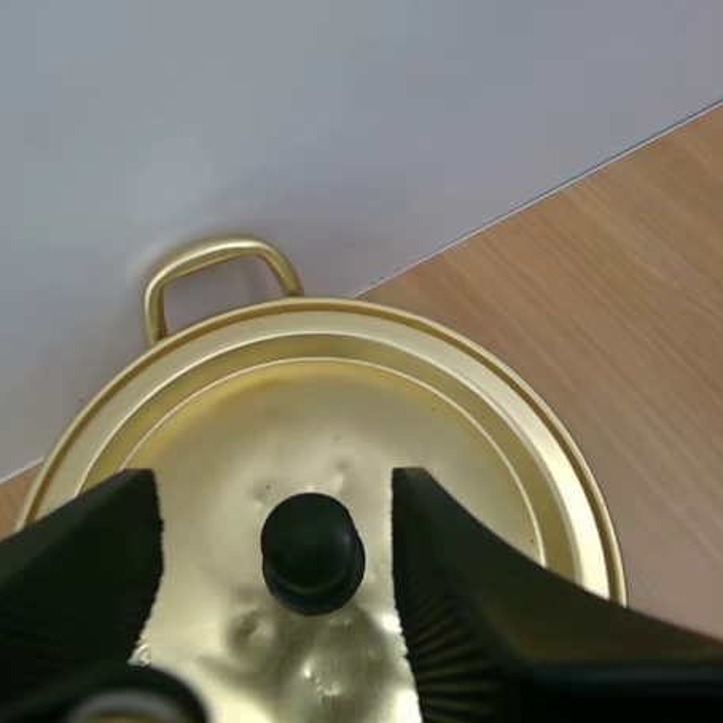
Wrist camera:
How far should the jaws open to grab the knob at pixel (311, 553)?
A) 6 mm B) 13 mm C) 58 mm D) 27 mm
D
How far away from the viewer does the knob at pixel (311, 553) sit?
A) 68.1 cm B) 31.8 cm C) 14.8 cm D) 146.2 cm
C
